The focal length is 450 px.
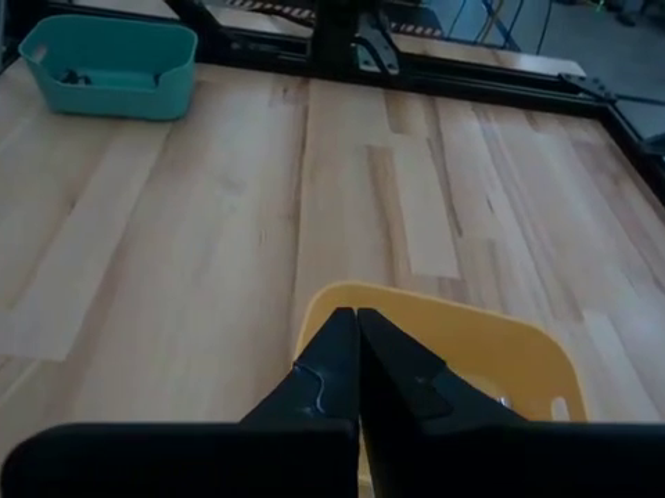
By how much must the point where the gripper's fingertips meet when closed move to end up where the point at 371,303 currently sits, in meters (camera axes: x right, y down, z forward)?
(0.020, 0.015, 0.177)

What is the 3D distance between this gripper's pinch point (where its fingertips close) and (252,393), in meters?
0.187

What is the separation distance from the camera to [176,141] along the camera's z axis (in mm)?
432

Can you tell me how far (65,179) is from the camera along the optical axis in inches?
14.64

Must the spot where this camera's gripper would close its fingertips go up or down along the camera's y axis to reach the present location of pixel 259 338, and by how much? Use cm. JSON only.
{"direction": "down", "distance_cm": 4.1}

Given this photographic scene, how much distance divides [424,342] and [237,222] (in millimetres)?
179

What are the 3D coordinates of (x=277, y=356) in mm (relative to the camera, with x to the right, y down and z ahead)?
(-37, 71, 296)

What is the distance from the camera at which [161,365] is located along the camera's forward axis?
0.903ft

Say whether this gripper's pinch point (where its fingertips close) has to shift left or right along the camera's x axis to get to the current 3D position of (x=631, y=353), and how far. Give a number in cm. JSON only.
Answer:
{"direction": "right", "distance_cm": 22.1}

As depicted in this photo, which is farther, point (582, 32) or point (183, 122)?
point (582, 32)

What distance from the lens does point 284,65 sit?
55.5 cm

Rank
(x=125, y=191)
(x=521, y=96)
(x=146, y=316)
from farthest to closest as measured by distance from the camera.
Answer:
(x=521, y=96)
(x=125, y=191)
(x=146, y=316)

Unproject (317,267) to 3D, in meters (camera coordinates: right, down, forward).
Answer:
(-0.012, 0.015, 0.354)

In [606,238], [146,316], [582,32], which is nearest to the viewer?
[146,316]

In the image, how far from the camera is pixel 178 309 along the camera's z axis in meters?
0.305

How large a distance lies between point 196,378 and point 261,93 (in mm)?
358

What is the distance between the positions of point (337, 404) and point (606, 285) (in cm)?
41.0

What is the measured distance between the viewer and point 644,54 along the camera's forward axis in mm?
3378

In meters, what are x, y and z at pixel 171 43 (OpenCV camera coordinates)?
(-0.175, -0.222, 0.476)

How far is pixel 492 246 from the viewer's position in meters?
0.406

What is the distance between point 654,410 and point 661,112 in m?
3.095

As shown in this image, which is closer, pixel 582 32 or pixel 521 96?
pixel 521 96

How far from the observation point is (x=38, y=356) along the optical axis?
26.5 centimetres

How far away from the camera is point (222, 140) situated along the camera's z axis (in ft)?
1.464

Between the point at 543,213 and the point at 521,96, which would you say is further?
the point at 521,96

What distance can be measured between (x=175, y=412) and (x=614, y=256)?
0.400m

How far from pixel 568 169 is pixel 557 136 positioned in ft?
0.228
